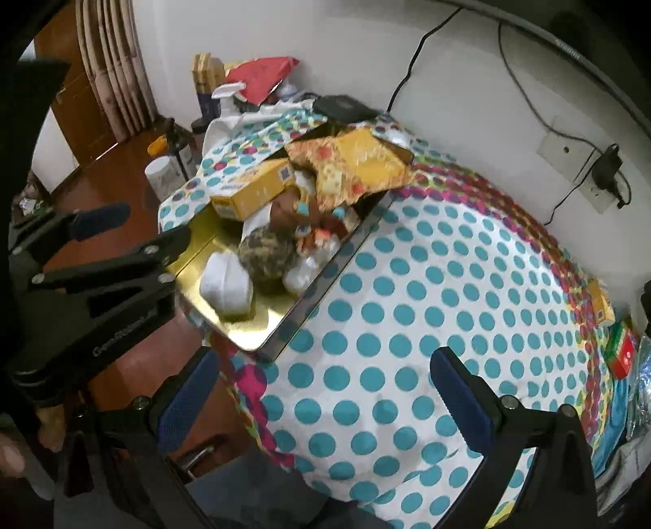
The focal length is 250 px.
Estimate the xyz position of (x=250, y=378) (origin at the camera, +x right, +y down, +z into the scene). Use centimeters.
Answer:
(-7.3, 9.5, 21.3)

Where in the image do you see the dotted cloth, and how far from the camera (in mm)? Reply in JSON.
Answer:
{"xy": [427, 285], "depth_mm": 270}

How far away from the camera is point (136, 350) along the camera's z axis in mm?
815

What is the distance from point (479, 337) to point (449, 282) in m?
0.074

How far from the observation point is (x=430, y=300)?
0.261m

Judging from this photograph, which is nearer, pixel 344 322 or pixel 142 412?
pixel 142 412

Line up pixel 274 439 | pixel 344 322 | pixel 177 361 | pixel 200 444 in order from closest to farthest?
1. pixel 274 439
2. pixel 344 322
3. pixel 200 444
4. pixel 177 361

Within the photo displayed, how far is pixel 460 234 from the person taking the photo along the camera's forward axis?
311mm

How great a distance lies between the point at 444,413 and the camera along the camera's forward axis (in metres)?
0.199

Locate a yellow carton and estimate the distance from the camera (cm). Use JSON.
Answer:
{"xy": [252, 191], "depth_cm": 23.7}

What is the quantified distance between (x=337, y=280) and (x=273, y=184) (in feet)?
0.408

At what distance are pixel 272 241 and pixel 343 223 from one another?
0.070m

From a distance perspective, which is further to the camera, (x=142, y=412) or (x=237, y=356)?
(x=237, y=356)

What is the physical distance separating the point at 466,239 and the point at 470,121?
0.239 meters

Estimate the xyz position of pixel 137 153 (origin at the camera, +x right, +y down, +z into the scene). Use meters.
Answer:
(-1.756, -1.121, 1.593)

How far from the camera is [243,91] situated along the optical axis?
0.457 metres

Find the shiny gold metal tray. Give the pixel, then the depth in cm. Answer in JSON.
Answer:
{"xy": [285, 337], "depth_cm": 22.9}

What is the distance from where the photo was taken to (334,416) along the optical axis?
0.199 meters

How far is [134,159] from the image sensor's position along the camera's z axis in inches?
60.69

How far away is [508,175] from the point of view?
1.153 ft
